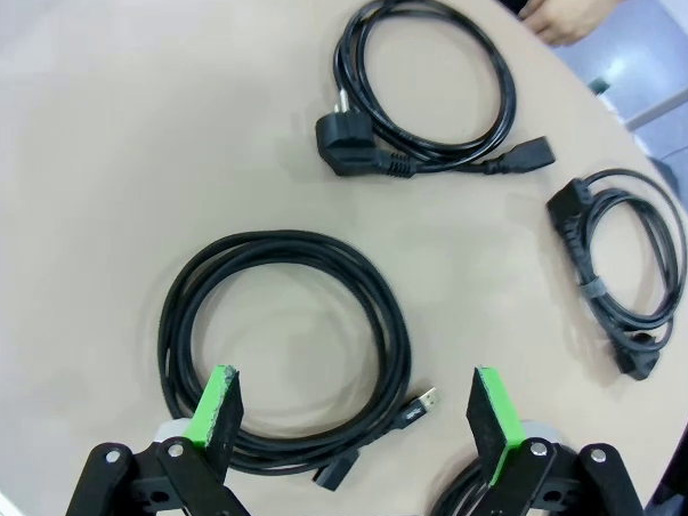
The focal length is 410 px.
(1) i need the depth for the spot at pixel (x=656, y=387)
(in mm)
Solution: About 303mm.
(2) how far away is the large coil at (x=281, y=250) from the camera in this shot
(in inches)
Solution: Its depth is about 10in.
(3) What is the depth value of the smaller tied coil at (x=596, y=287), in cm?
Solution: Estimated at 27cm.
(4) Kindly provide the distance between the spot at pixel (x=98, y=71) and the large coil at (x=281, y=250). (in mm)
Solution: Straight line: 200mm.
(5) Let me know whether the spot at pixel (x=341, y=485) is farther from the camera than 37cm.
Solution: no
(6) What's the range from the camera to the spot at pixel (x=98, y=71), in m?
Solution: Looks like 0.25m.
